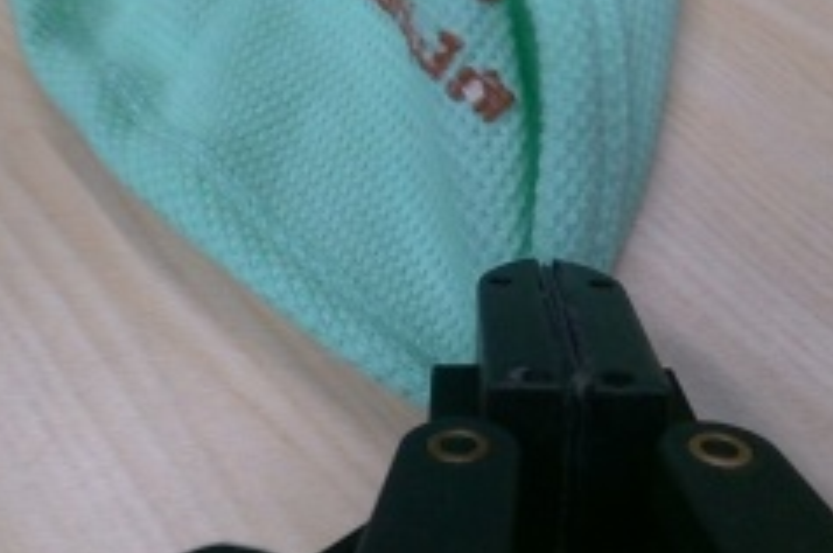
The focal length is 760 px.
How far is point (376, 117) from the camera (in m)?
0.115
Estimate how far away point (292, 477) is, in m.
0.117
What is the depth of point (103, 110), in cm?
12.8
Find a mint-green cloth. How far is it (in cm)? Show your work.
Position in the image: (348, 33)
Opposite edges: (75, 124), (656, 124)
Span in pixels = 656 - 75 = 581 px
True span ≈ 9.8 cm
Distance from the camera = focal length × true span / span in pixels = 760 × 9.8 / 581 = 12.8 cm
